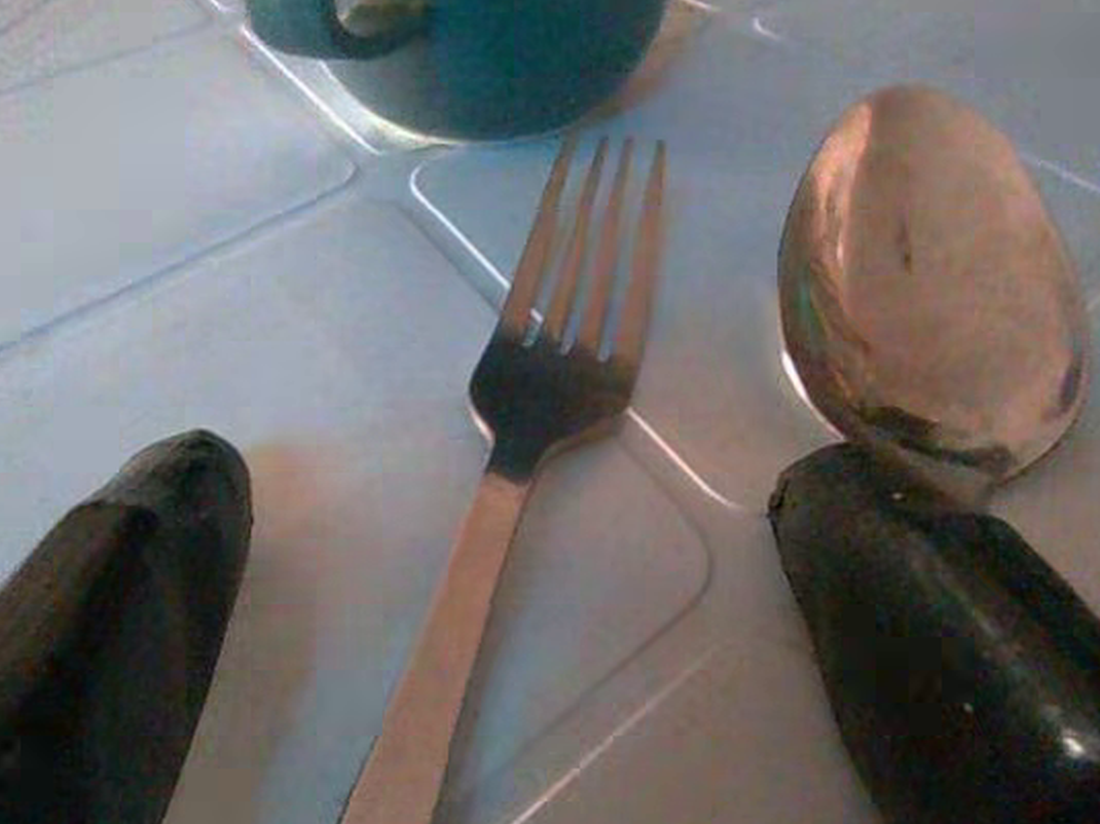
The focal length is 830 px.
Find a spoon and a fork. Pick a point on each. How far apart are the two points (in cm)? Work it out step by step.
Spoon: at (934, 276), depth ≈ 10.8 cm
Fork: at (490, 479), depth ≈ 10.8 cm
Difference in the image plane ≈ 6.4 cm
Depth difference = 10.8 − 10.8 = 0.0 cm
Total distance = √(difference in the image plane² + depth difference²) = √(6.4² + 0.0²) = 6.4 cm
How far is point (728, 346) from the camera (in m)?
0.123
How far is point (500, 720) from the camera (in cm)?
9.0
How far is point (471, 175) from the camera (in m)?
0.156
